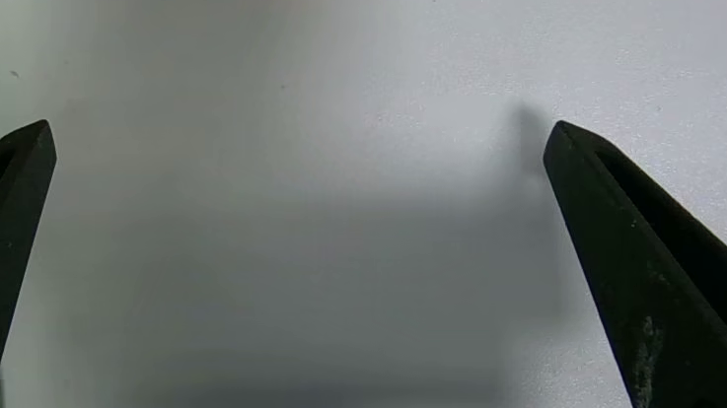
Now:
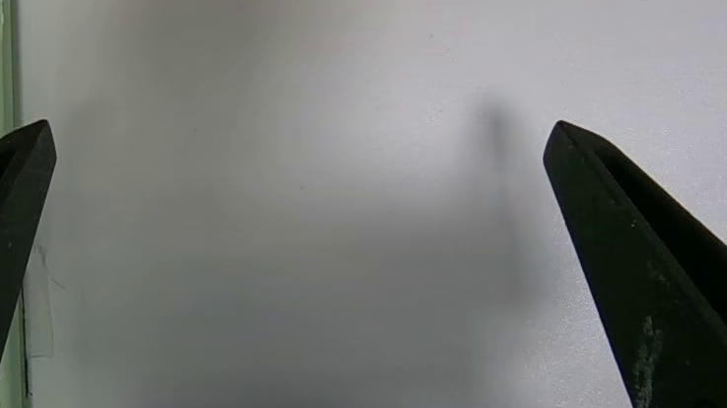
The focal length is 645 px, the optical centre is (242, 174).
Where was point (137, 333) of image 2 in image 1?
[109, 251]
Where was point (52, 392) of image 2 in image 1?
[21, 315]
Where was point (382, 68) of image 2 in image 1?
out of view
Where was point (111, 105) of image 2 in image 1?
[78, 9]
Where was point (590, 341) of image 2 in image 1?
hidden
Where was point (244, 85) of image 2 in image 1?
out of view
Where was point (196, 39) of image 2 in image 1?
out of view
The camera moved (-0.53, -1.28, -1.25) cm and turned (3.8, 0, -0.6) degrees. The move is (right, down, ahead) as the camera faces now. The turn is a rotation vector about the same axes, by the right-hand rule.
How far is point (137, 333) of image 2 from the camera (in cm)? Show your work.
Match in image 1: (109, 251)
Lens distortion: small
Without the rotation = (109, 251) rotated by (-3.8, 0, 0.6) degrees = (107, 293)
Disparity in y = 293 - 333 = -40 px
Pixels from centre = 293 - 174 = 119 px
Depth = (focal length · move down - pixels from centre · move ahead) / disparity = (645 · (-1.28) - 119 · (-1.25)) / (-40) = (-825.6 - (-148.75)) / (-40) = -676.85 / (-40) = 16.9 cm
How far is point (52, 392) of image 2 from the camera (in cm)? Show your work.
Match in image 1: (21, 315)
Lens distortion: small
Without the rotation = (21, 315) rotated by (-3.8, 0, 0.6) degrees = (16, 358)
Disparity in x = 16 - 52 = -36 px
Pixels from centre = 16 - 242 = -226 px
Depth = (focal length · move right - pixels from centre · move ahead) / disparity = (645 · (-0.53) - (-226) · (-1.25)) / (-36) = (-341.85 - 282.5) / (-36) = -624.35 / (-36) = 17.3 cm
